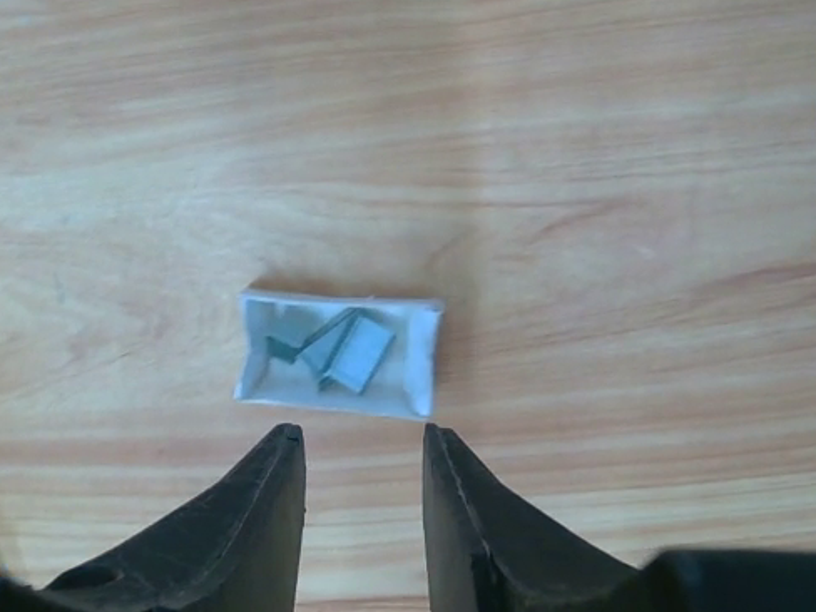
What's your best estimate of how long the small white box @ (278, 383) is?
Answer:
5.1 cm
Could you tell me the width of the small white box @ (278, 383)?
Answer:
3.1 cm
